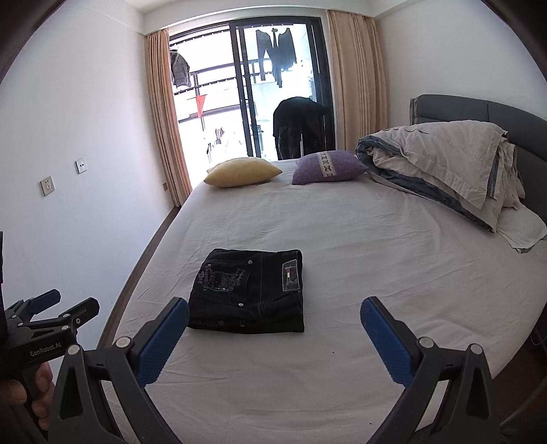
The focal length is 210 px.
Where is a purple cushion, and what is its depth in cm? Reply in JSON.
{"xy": [325, 165], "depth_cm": 115.7}
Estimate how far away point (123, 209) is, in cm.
155.4
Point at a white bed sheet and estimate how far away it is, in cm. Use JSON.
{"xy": [445, 276], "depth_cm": 43.6}
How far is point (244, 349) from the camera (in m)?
0.355
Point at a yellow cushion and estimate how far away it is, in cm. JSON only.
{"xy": [240, 171], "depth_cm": 117.2}
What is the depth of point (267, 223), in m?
0.777
